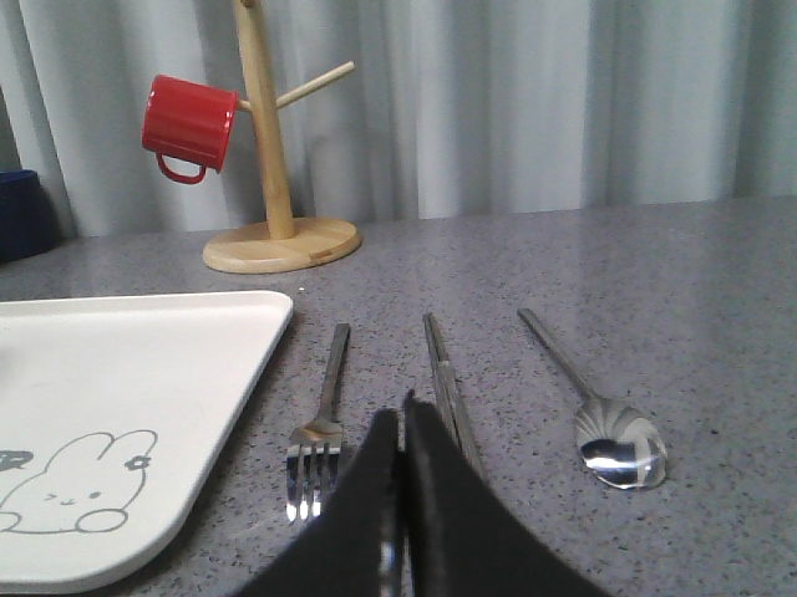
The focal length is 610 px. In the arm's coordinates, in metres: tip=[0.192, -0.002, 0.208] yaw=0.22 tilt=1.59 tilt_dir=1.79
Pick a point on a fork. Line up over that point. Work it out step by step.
Fork: pixel (316, 440)
Where the gripper would land: below the image
Offset right in the image ≈ -0.046 m
Offset up in the image ≈ 0.130 m
Image right, in the arm's axes = (cos(yaw), sin(yaw)) = (cos(0.22), sin(0.22)) = (0.976, 0.218)
Image up, in the arm's axes = (-sin(yaw), cos(yaw)) = (-0.218, 0.976)
Move = offset right * image right + offset up * image up = -0.046 * (0.976, 0.218) + 0.130 * (-0.218, 0.976) = (-0.073, 0.117) m
Goal = tip + move = (0.192, -0.002) + (-0.073, 0.117) = (0.119, 0.115) m
Length of the move = sqrt((-0.073)^2 + 0.117^2) = 0.138 m
Lined up already (within 0.02 m)? 0.138 >= 0.02, so no
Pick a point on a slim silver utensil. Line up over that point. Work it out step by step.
Slim silver utensil: pixel (452, 409)
Where the gripper would land: below the image
Offset right in the image ≈ 0.016 m
Offset up in the image ≈ 0.173 m
Image right, in the arm's axes = (cos(yaw), sin(yaw)) = (cos(0.22), sin(0.22)) = (0.976, 0.218)
Image up, in the arm's axes = (-sin(yaw), cos(yaw)) = (-0.218, 0.976)
Move = offset right * image right + offset up * image up = 0.016 * (0.976, 0.218) + 0.173 * (-0.218, 0.976) = (-0.022, 0.172) m
Goal = tip + move = (0.192, -0.002) + (-0.022, 0.172) = (0.170, 0.170) m
Length of the move = sqrt((-0.022)^2 + 0.172^2) = 0.173 m
Lined up already (within 0.02 m)? 0.173 >= 0.02, so no
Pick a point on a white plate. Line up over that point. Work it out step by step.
White plate: pixel (126, 391)
Where the gripper would land: below the image
Offset right in the image ≈ -0.167 m
Offset up in the image ≈ 0.212 m
Image right, in the arm's axes = (cos(yaw), sin(yaw)) = (cos(0.22), sin(0.22)) = (0.976, 0.218)
Image up, in the arm's axes = (-sin(yaw), cos(yaw)) = (-0.218, 0.976)
Move = offset right * image right + offset up * image up = -0.167 * (0.976, 0.218) + 0.212 * (-0.218, 0.976) = (-0.209, 0.171) m
Goal = tip + move = (0.192, -0.002) + (-0.209, 0.171) = (-0.017, 0.169) m
Length of the move = sqrt((-0.209)^2 + 0.171^2) = 0.270 m
Lined up already (within 0.02 m)? 0.270 >= 0.02, so no
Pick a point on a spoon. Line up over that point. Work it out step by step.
Spoon: pixel (620, 447)
Where the gripper would land: below the image
Offset right in the image ≈ 0.085 m
Offset up in the image ≈ 0.130 m
Image right, in the arm's axes = (cos(yaw), sin(yaw)) = (cos(0.22), sin(0.22)) = (0.976, 0.218)
Image up, in the arm's axes = (-sin(yaw), cos(yaw)) = (-0.218, 0.976)
Move = offset right * image right + offset up * image up = 0.085 * (0.976, 0.218) + 0.130 * (-0.218, 0.976) = (0.055, 0.145) m
Goal = tip + move = (0.192, -0.002) + (0.055, 0.145) = (0.247, 0.143) m
Length of the move = sqrt(0.055^2 + 0.145^2) = 0.155 m
Lined up already (within 0.02 m)? 0.155 >= 0.02, so no
